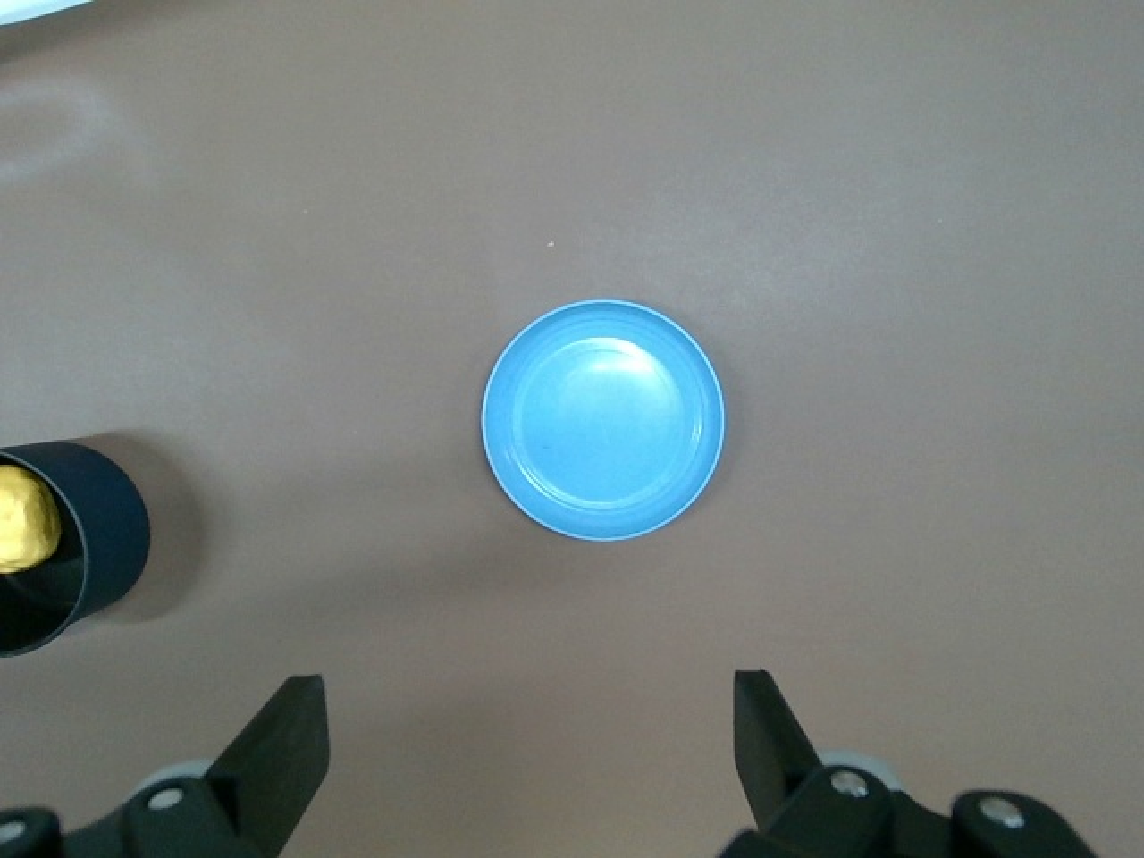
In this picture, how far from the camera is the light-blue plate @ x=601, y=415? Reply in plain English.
The light-blue plate @ x=601, y=415 sits 57.4 cm from the camera.
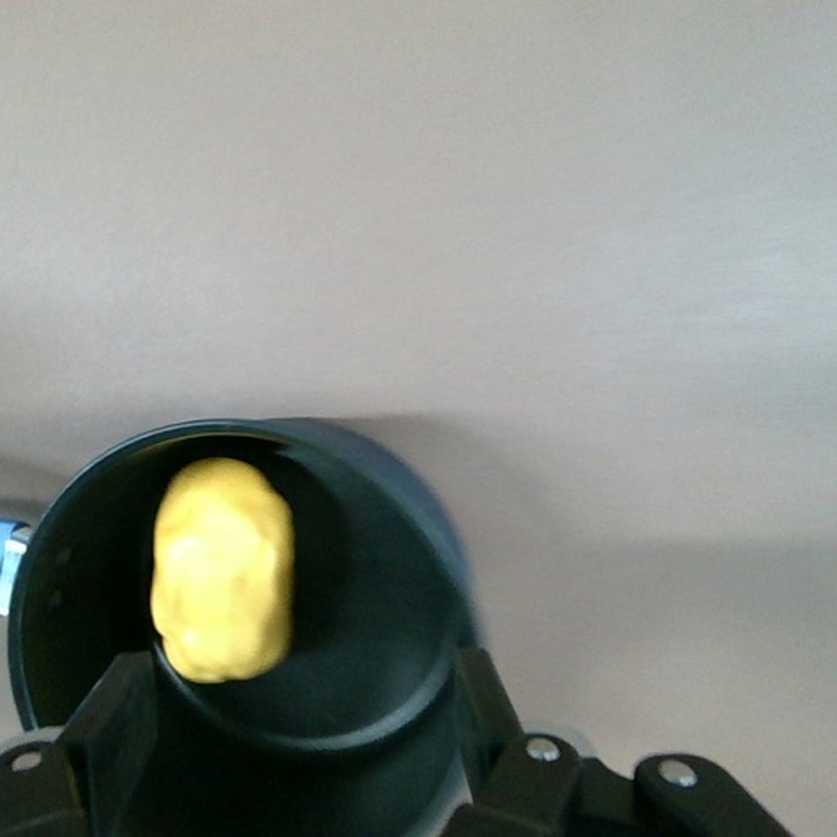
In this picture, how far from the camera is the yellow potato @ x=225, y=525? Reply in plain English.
The yellow potato @ x=225, y=525 sits 25.3 cm from the camera.
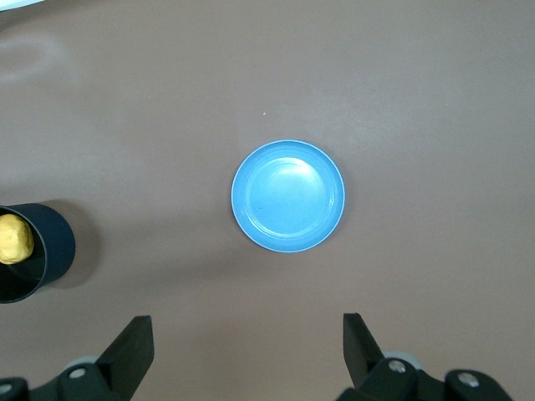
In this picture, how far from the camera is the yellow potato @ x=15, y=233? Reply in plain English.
The yellow potato @ x=15, y=233 sits 57.0 cm from the camera.
